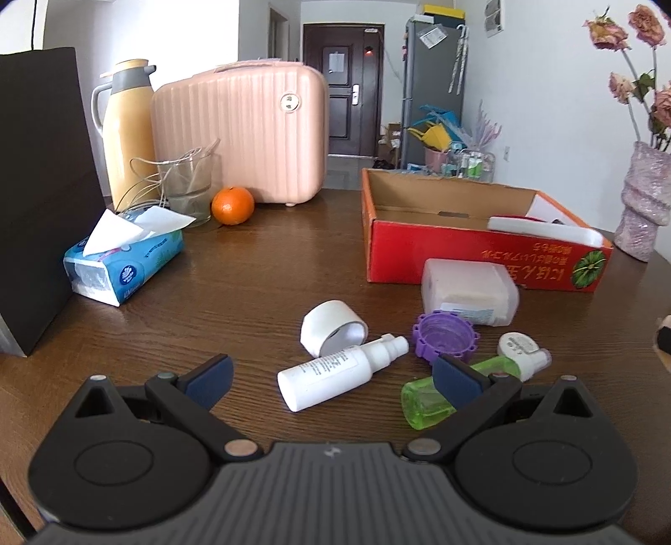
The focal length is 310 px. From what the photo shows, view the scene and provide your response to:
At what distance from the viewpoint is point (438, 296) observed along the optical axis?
0.256m

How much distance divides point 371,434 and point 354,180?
345.2cm

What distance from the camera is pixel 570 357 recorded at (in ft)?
0.751

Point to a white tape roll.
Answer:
[331,331]

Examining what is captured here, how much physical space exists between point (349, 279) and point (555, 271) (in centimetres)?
24.6

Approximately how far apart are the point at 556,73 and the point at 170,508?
165.5 centimetres

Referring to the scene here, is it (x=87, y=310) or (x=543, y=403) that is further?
(x=87, y=310)

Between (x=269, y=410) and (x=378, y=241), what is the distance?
0.596 ft

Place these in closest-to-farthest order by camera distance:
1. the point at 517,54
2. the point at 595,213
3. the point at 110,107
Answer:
the point at 110,107
the point at 595,213
the point at 517,54

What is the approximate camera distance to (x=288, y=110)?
41.0cm

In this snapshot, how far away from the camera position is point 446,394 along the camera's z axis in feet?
0.392

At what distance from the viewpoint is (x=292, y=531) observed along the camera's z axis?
36 millimetres

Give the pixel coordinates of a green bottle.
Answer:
(438,399)

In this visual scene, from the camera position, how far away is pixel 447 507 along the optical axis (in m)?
0.040

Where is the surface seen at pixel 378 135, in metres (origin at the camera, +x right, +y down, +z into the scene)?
(0.655, -2.123, 4.242)

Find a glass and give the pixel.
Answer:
[187, 187]

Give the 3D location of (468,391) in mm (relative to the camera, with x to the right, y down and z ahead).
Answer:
(49, 41, 102)

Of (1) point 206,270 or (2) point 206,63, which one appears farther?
(2) point 206,63

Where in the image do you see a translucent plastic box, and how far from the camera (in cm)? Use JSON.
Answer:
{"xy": [468, 285], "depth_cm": 26.1}

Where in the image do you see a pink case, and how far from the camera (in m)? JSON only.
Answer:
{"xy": [243, 130], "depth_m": 0.429}

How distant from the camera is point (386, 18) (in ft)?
10.522

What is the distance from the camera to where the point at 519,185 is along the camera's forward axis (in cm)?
143.4

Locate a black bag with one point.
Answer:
(38, 189)
